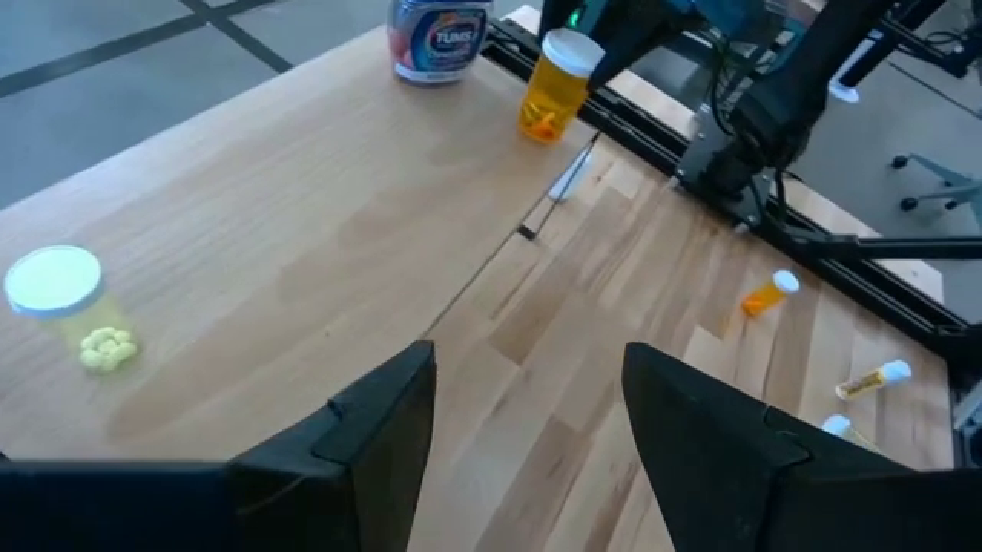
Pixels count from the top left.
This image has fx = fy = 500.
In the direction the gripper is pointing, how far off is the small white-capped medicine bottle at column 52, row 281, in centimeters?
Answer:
That'd be 6.0 centimeters.
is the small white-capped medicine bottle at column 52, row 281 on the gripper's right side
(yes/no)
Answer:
No
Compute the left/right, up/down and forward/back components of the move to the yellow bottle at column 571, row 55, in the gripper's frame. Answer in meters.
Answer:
Go 0.042 meters to the right, 0.084 meters up and 0.274 meters forward.
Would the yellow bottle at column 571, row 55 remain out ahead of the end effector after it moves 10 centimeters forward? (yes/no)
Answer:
Yes
